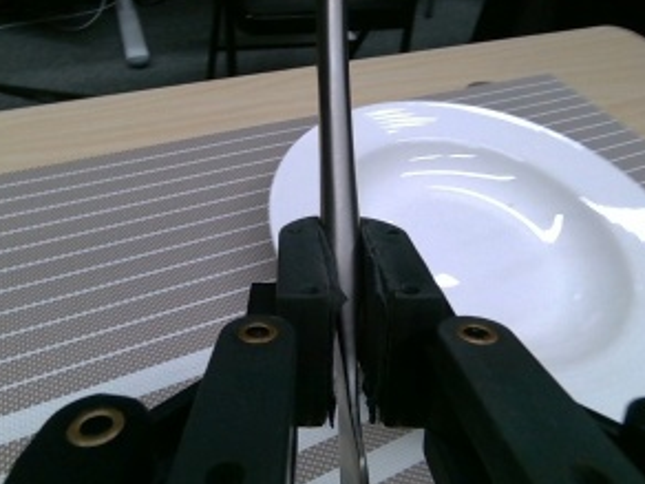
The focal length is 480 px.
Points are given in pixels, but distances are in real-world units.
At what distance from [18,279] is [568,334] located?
261 mm

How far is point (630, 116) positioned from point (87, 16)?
6.011 feet

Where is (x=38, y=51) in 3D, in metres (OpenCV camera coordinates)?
(-0.909, -0.608, 1.477)

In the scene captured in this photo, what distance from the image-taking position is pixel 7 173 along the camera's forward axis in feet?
0.876

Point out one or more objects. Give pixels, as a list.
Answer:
- knife (334,135)

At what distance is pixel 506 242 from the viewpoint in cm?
27.2

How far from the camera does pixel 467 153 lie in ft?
0.975

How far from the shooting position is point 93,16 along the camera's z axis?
167.5 centimetres

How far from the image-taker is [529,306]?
243 millimetres

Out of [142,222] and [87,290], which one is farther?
[142,222]

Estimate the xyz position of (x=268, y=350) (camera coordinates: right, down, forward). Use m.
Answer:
(-0.008, 0.015, 0.066)

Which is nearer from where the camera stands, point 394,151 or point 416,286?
point 416,286

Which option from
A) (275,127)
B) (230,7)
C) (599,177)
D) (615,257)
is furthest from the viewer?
(230,7)

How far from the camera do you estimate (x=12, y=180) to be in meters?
0.264

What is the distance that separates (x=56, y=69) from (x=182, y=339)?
5.061 feet

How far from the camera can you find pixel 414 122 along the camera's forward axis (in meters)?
0.296

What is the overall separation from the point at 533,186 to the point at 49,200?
278 millimetres

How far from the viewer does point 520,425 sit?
56mm
